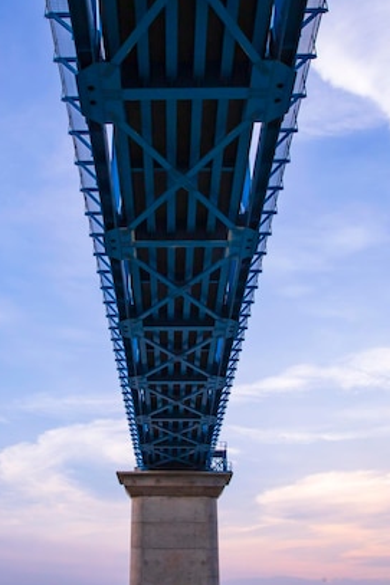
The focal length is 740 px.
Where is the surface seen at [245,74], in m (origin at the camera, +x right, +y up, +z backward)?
(1.06, 4.62, -15.90)

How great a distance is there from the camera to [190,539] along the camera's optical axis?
1645 inches

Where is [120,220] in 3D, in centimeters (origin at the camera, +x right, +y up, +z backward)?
(-210, 201, -2073)

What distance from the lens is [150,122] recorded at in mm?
17185

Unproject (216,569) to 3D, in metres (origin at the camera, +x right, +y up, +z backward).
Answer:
(1.23, -15.75, -41.56)

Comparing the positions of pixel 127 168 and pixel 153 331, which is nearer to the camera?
pixel 127 168

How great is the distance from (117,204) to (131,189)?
102 cm

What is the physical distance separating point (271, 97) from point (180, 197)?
5584 mm

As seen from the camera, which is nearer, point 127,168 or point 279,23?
point 279,23

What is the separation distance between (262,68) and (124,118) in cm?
324

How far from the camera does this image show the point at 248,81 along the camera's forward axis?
15818mm

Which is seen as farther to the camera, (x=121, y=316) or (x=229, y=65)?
(x=121, y=316)

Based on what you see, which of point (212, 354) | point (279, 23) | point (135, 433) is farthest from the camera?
point (135, 433)

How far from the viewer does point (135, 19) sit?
14672 mm

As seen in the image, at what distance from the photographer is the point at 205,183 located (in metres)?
20.0

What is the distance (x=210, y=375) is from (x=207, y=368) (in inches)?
19.6

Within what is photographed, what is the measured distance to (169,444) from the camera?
4163cm

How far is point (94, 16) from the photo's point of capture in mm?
14660

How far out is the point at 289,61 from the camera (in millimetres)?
15182

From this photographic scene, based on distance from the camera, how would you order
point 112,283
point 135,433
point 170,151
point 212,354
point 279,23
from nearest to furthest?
point 279,23 < point 170,151 < point 112,283 < point 212,354 < point 135,433

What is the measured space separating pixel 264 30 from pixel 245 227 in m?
6.44

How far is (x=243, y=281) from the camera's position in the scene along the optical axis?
23.8m

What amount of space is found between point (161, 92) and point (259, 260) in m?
8.65
